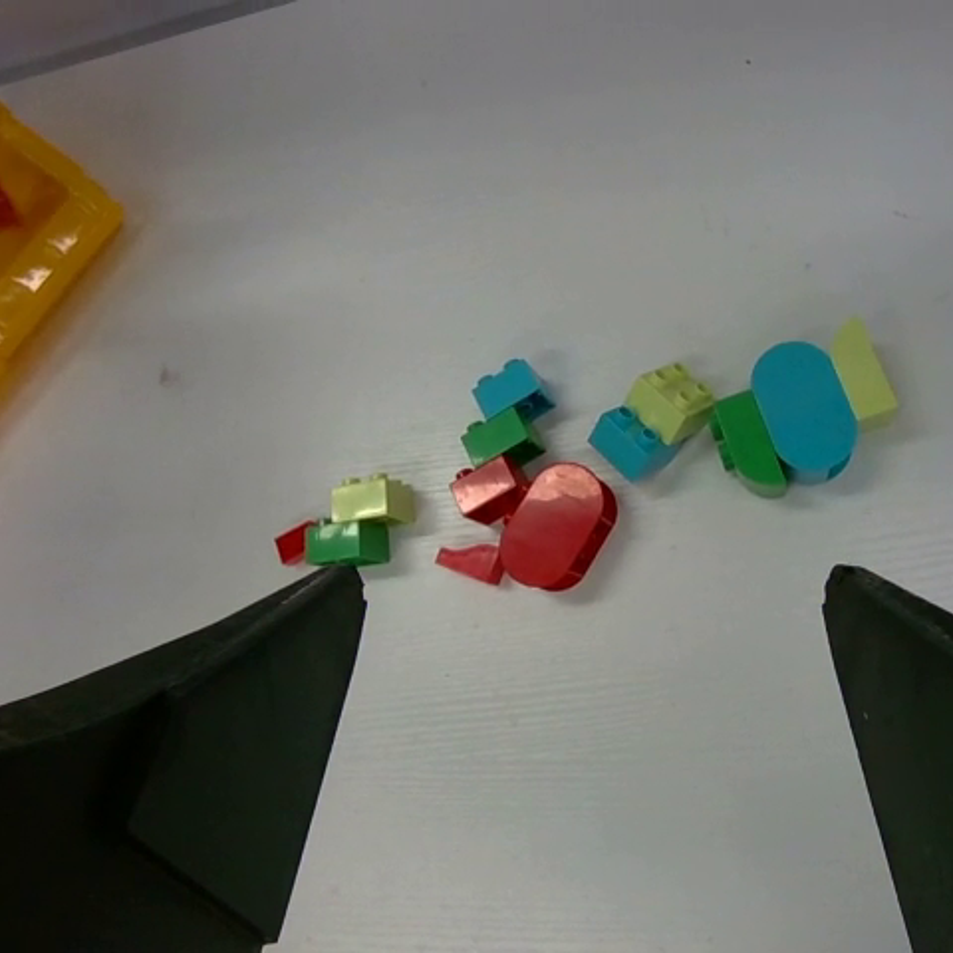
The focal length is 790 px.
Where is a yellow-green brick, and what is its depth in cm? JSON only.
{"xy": [670, 402], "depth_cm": 36.6}
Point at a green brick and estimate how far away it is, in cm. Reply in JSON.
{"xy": [348, 539], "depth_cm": 39.5}
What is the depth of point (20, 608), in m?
0.47
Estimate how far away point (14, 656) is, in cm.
46.7
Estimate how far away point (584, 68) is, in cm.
45.6
